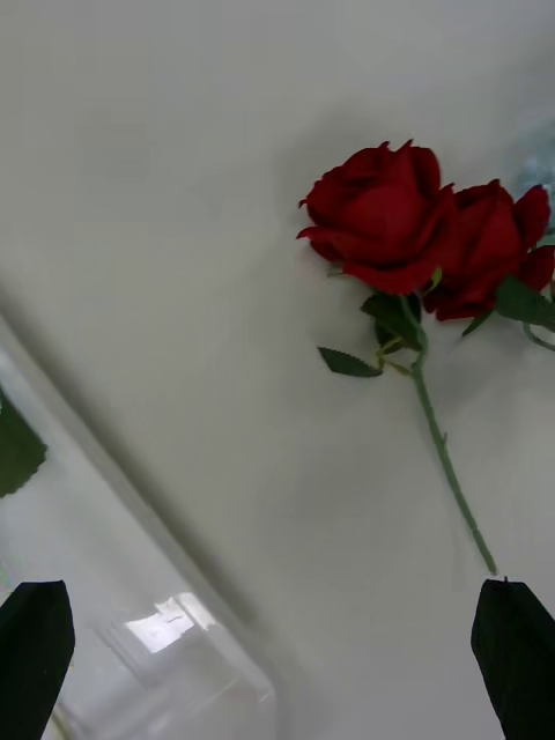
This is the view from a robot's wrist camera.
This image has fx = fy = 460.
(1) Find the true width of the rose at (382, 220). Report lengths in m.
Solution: roughly 0.079 m
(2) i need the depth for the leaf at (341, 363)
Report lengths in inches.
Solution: I'd estimate 12.3 in.
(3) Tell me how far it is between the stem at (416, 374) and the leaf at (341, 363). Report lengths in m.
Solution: About 0.058 m apart.
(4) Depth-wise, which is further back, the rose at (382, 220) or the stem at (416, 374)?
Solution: That would be the stem.
